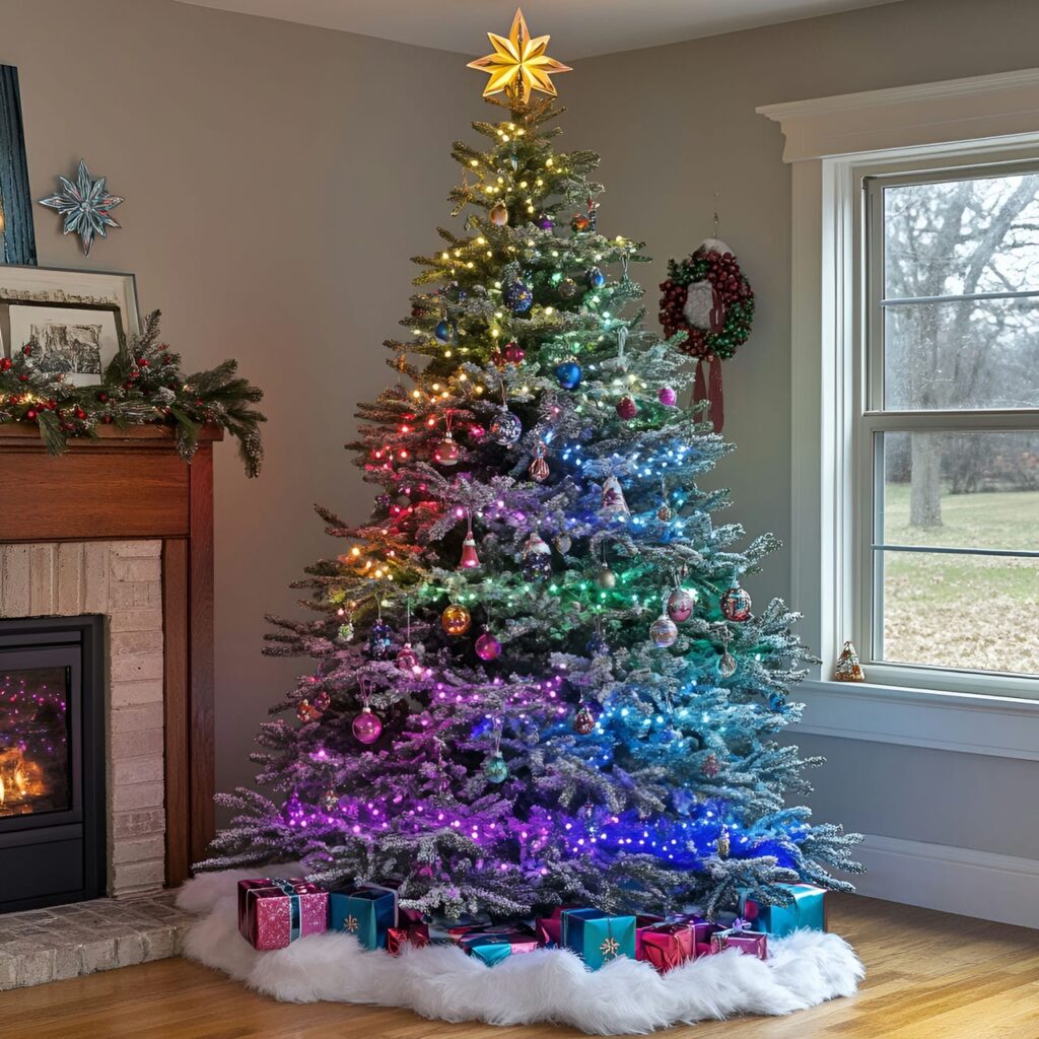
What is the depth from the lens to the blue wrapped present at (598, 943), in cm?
332.0
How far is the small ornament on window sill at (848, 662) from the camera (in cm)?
435.2
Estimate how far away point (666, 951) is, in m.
3.33
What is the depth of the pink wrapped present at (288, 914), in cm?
348.4
